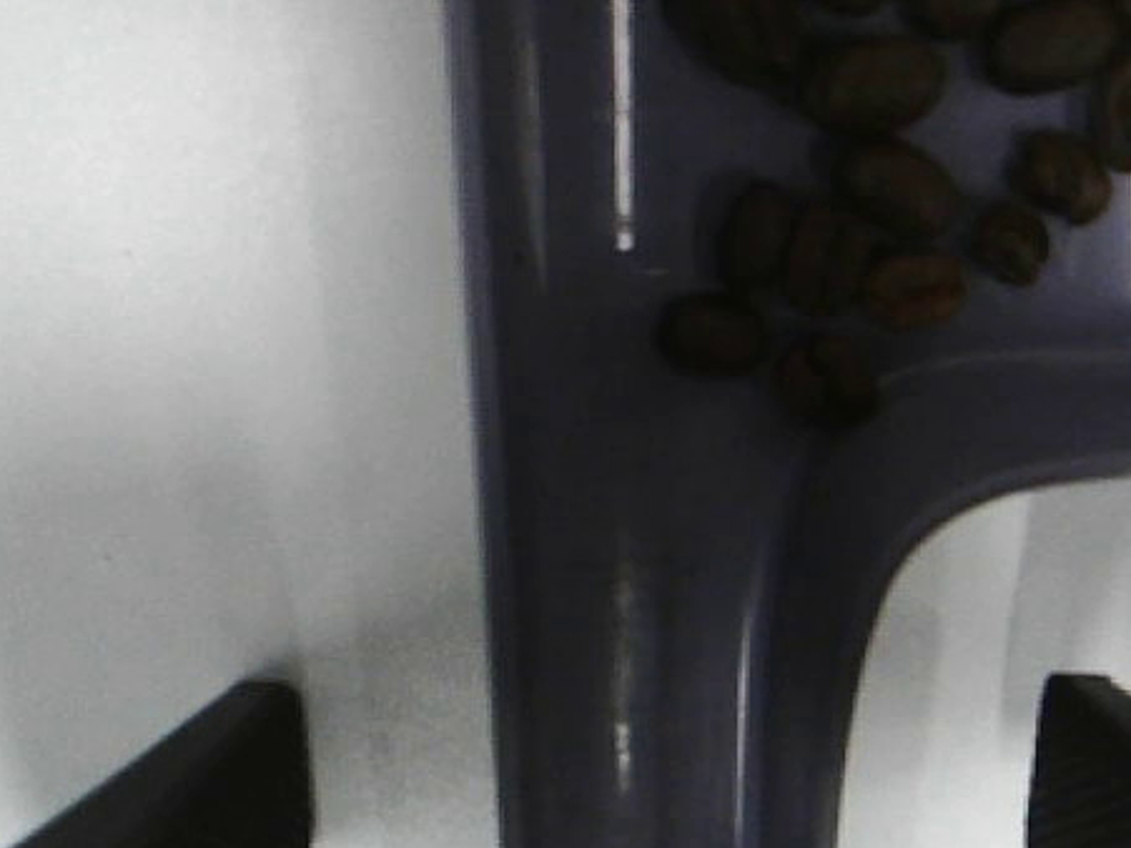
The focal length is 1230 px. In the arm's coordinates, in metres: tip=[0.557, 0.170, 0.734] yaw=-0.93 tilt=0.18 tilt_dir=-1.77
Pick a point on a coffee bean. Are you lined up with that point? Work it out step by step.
Coffee bean: at (921, 96)
Where the gripper would land: (636, 619)
Gap right in the picture ≈ 0.026 m
Gap up in the picture ≈ 0.059 m
Picture right, in the arm's axes = (cos(yaw), sin(yaw)) = (cos(-0.93), sin(-0.93)) = (0.598, -0.802)
Picture up, in the arm's axes = (-sin(yaw), cos(yaw)) = (0.802, 0.598)
Move = gap right × picture right + gap up × picture up = 0.026 × (0.598, -0.802) + 0.059 × (0.802, 0.598) = (0.063, 0.014) m
Goal = tip + move = (0.557, 0.170) + (0.063, 0.014) = (0.620, 0.184) m
Length of the move = √(0.063² + 0.014²) = 0.065 m
Lined up (within 0.02 m)? 0.065 ≥ 0.02, so no
